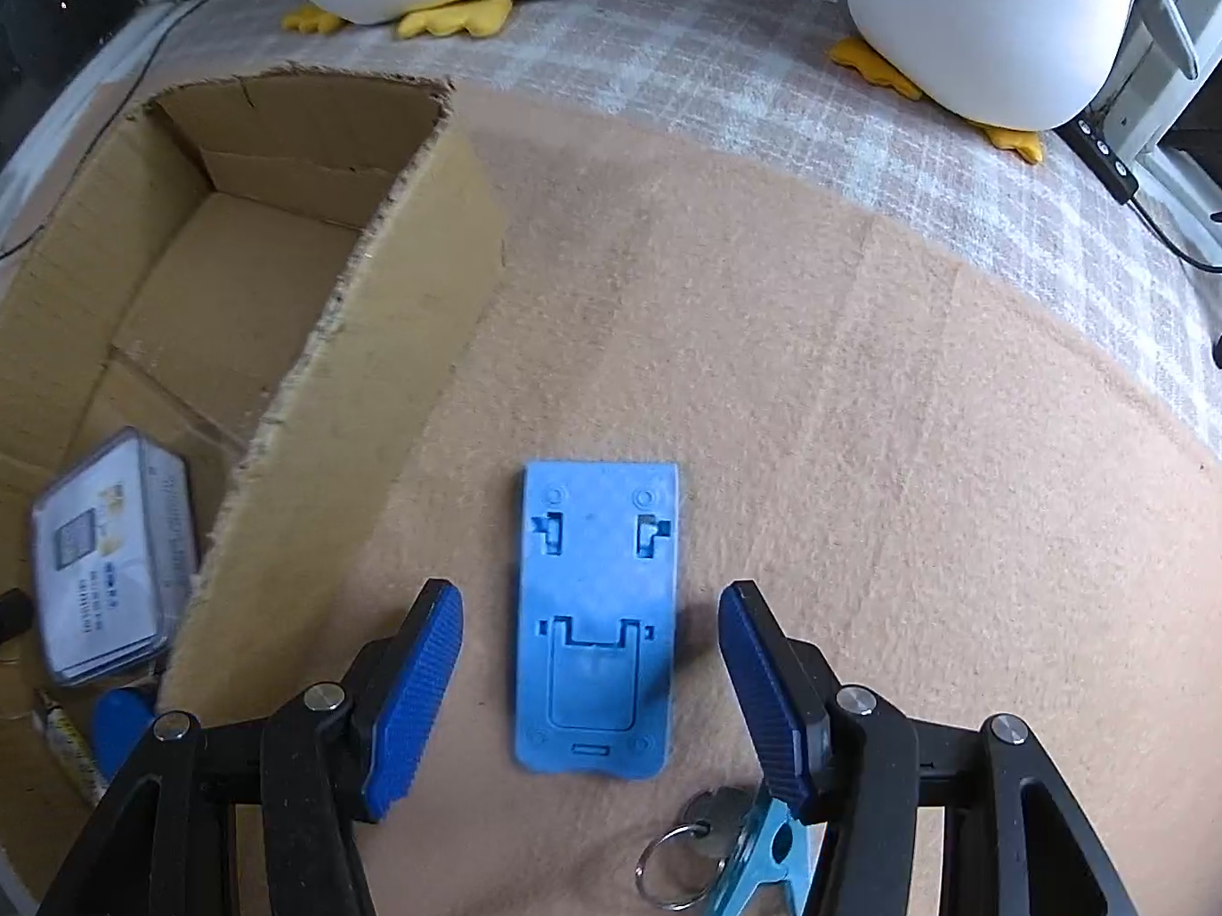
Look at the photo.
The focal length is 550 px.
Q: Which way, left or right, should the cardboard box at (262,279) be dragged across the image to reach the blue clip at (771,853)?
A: right
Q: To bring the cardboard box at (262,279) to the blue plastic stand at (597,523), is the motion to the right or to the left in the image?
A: right
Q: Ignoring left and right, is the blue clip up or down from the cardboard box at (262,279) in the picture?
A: down
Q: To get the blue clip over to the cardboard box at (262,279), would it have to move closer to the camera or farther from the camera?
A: farther
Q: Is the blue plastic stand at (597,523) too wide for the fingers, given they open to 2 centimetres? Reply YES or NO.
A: YES
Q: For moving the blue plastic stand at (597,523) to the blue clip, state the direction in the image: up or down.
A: down
